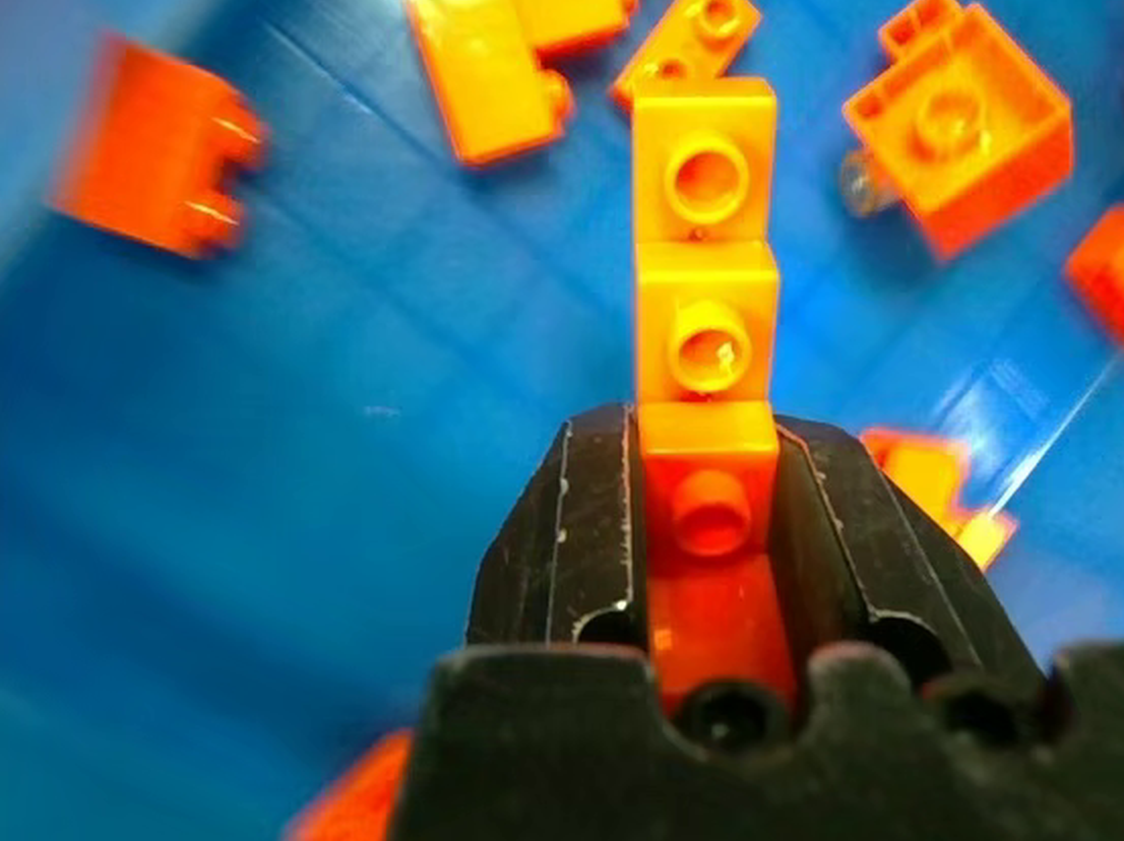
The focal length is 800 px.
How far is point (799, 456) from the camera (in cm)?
9.4
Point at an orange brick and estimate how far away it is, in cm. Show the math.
Location: (505, 106)
Opposite edges: (429, 80), (530, 47)
Span in pixels = sqrt((530 - 429)^2 + (80 - 47)^2) = 106 px
Physical span: about 2.0 cm
Distance from the camera = focal length * physical span / span in pixels = 800 * 2.0 / 106 = 15.1 cm
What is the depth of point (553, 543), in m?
0.074
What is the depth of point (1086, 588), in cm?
17.9
